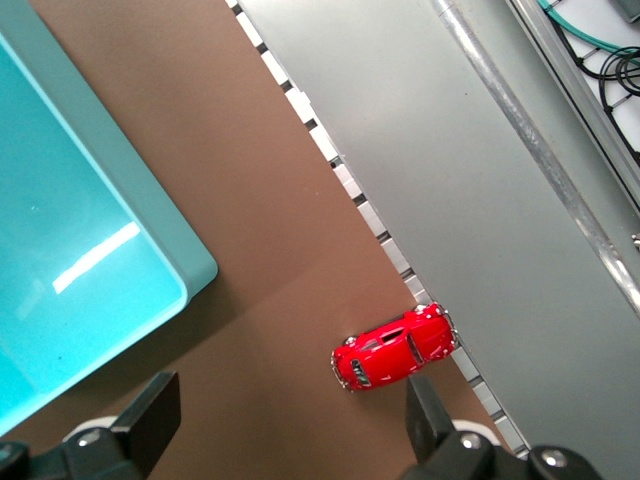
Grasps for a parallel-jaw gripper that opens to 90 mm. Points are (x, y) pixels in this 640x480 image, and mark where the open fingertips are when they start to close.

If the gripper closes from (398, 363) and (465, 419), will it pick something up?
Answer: No

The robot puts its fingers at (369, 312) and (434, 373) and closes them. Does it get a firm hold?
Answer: Yes

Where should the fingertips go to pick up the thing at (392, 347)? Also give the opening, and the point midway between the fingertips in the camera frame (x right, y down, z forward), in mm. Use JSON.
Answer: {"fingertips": [[377, 315], [407, 375]], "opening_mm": 63, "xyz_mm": [63, 93, 348]}

